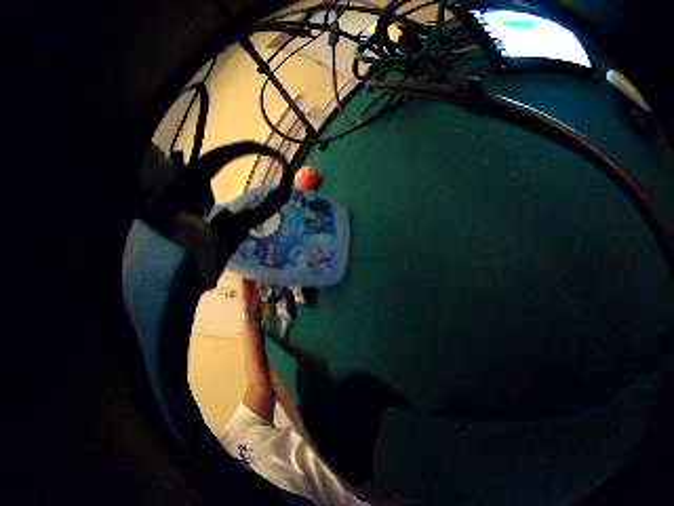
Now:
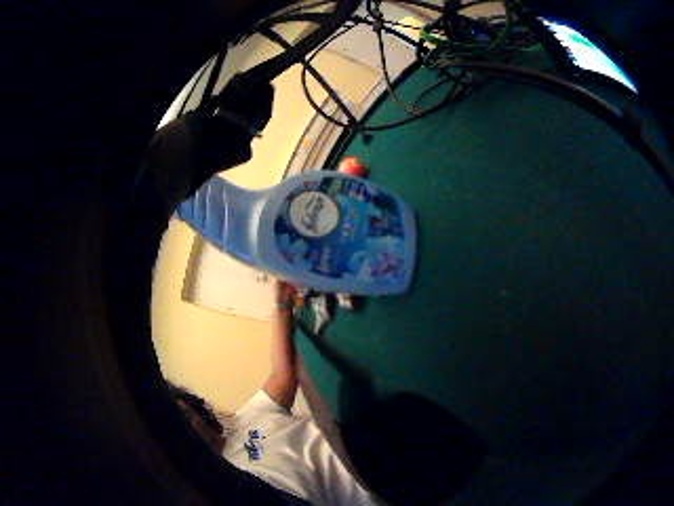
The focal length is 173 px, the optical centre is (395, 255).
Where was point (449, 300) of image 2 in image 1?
[370, 282]
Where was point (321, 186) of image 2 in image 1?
[267, 197]
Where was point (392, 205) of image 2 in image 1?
[326, 208]
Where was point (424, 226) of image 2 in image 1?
[355, 224]
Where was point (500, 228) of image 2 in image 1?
[406, 217]
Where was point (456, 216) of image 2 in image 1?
[376, 212]
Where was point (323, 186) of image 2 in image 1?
[268, 197]
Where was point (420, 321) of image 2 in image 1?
[352, 304]
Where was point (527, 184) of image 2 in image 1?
[430, 177]
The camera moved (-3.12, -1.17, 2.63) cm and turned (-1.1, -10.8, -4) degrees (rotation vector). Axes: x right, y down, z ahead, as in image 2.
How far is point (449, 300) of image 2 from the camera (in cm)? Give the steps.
In image 1: (370, 282)
Lens distortion: small
With the camera's turn undone = (370, 282) rotated by (1.1, 10.8, 4) degrees = (401, 278)
Shift in x = 401 − 449 = -48 px
Pixels from centre = 401 − 395 = 6 px
Depth = (focal length × move right − pixels from centre × move ahead) ÷ shift = (173 × (-3.12) − 6 × 2.63) ÷ (-48) = (-539.76 − 15.78) ÷ (-48) = -555.54 ÷ (-48) = 11.6 cm
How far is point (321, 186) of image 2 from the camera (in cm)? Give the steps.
In image 1: (267, 197)
Lens distortion: too large to triangulate
Estimated depth ≈ 11.0 cm
